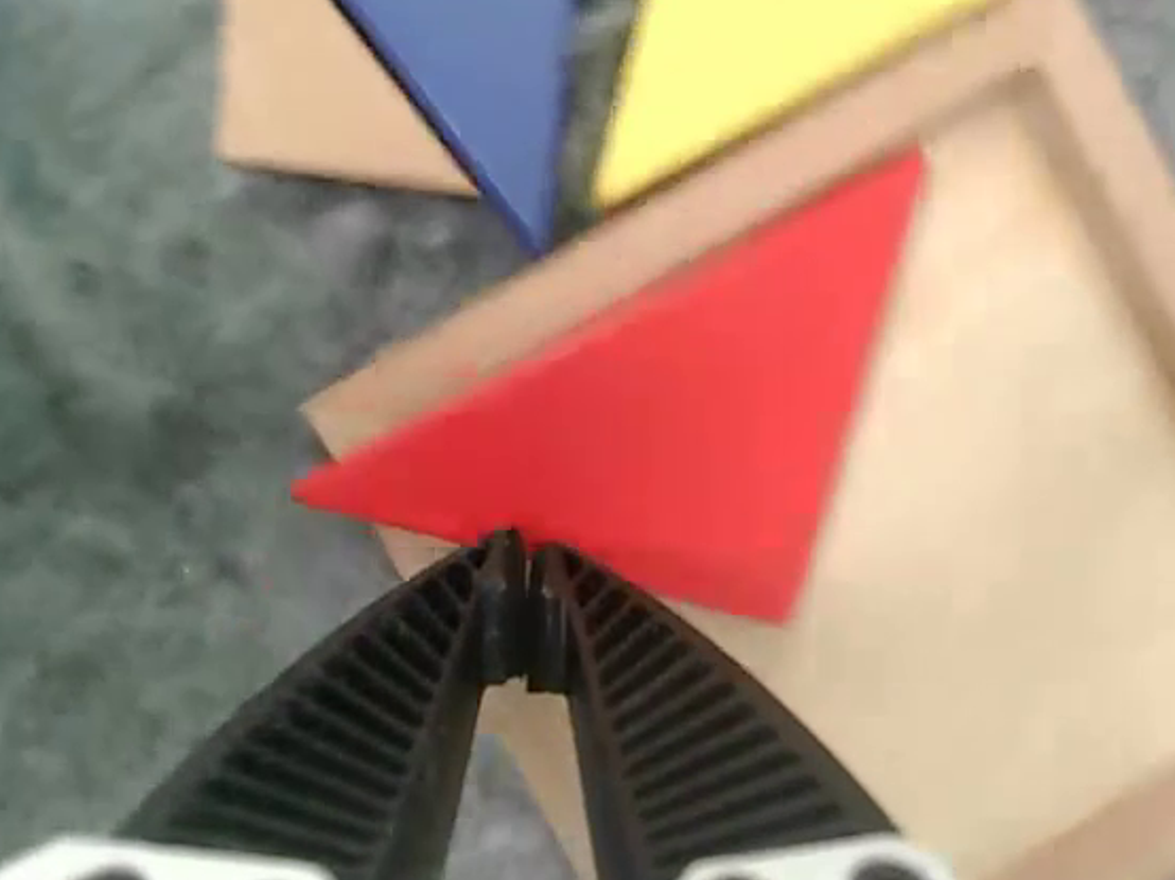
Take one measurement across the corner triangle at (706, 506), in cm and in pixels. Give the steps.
Real size: about 4.9 cm
Edge pixels: (601, 312), (768, 619)
Size in the image = sqrt((768 - 601)^2 + (619 - 312)^2) = 349 px
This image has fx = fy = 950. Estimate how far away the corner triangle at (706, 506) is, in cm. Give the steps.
Depth = focal length * real size / size in the image = 950 * 4.9 / 349 = 13.3 cm
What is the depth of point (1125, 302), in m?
0.143
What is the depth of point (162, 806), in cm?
7.8
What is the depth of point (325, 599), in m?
0.135
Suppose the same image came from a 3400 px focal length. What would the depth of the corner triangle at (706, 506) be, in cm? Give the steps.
Depth = focal length * real size / size in the image = 3400 * 4.9 / 349 = 47.7 cm
